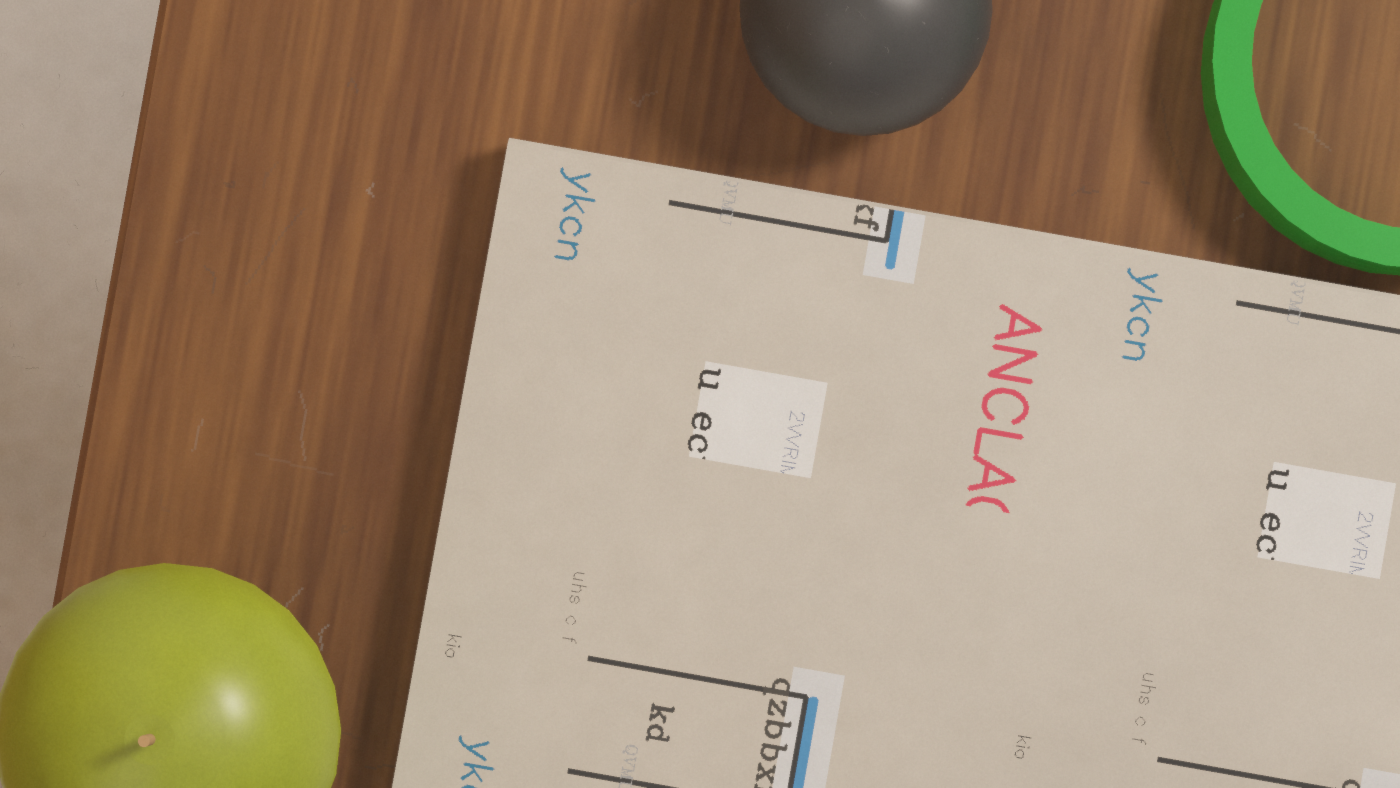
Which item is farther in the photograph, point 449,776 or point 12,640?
point 12,640

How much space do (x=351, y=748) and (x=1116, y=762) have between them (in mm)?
175

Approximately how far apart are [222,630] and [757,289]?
5.75 inches

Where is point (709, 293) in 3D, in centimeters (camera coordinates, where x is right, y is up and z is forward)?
(0.2, 2.3, 102.2)

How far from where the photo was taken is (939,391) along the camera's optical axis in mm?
1021

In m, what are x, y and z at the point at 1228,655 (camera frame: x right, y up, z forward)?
(0.119, -0.059, 1.019)

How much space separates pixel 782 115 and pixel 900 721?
0.142 meters

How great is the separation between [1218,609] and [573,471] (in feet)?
0.489

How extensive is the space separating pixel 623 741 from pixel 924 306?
0.392 feet

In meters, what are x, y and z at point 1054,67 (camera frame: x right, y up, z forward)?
(0.082, 0.075, 1.041)

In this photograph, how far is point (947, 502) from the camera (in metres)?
1.020

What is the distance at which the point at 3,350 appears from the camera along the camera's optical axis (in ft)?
5.599

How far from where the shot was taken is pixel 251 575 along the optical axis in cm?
103.5

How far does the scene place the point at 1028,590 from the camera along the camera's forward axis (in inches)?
40.13

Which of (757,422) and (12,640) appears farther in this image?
(12,640)

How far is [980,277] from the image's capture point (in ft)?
3.354

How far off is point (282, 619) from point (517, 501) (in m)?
0.064

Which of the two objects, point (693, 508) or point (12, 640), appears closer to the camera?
point (693, 508)

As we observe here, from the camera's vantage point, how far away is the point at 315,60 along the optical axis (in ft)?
3.414

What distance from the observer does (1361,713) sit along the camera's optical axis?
1.018 meters

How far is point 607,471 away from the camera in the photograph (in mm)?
1020
